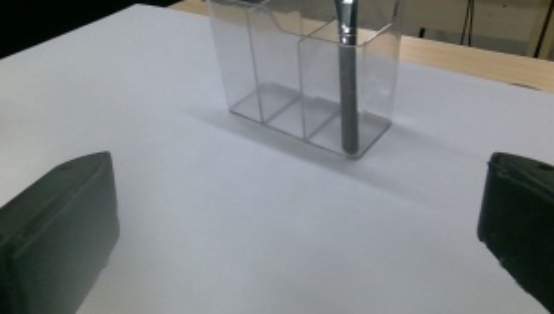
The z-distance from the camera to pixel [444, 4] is 52.4 in.
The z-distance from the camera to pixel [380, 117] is 10.9 in.
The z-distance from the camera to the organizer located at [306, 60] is 9.7 in.
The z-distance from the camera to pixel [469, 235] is 8.6 in.
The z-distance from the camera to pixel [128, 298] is 8.1 in.
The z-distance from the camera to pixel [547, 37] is 48.5 in.
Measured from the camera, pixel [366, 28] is 10.3 in away.
